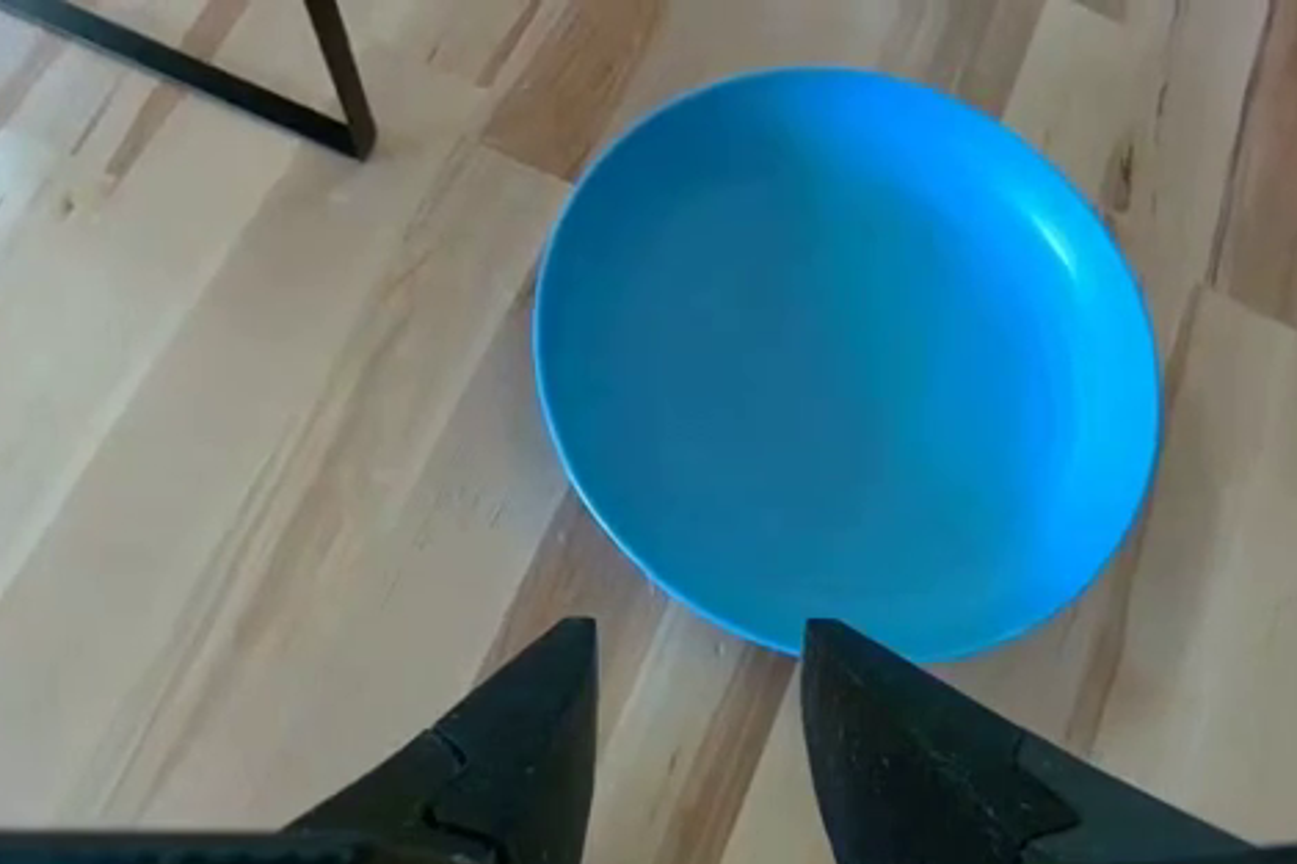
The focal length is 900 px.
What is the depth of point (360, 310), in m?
0.293
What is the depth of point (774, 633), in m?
0.250
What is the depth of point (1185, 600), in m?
0.299
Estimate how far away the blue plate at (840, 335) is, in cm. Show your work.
Real span ≈ 19.6 cm
Edge pixels: (539, 365), (1157, 365)
Span in pixels = 1157 - 539 = 618 px
Depth = focal length · real span / span in pixels = 900 · 19.6 / 618 = 28.5 cm
